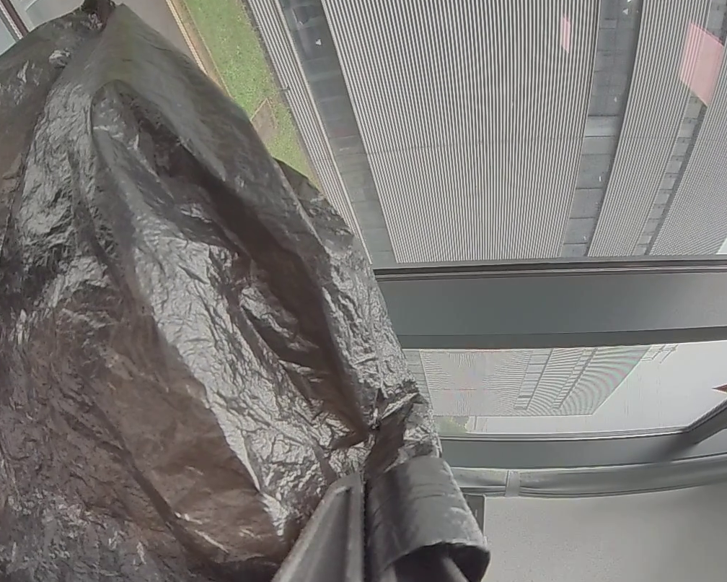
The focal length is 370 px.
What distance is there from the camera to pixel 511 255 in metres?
0.76

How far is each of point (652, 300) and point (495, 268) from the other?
0.34m

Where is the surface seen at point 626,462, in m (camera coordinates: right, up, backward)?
(1.450, -0.950, -1.691)

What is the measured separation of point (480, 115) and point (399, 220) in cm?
25.1

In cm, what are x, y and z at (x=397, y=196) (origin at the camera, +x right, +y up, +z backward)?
(6.2, 17.3, -67.4)

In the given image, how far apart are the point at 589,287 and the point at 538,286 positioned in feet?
0.36

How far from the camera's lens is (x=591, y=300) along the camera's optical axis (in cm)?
68.5

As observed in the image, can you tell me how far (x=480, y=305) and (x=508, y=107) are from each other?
37.7 centimetres

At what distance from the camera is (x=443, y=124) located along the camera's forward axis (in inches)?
22.05

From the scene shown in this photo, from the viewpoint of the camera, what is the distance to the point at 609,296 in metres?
0.68

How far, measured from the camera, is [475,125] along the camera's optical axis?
0.55 metres

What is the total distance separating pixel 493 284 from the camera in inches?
29.41

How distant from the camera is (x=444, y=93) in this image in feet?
1.72

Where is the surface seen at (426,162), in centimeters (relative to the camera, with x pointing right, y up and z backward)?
(10.8, 22.1, -61.5)

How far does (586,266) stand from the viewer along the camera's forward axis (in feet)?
2.38

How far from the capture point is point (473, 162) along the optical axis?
0.60m
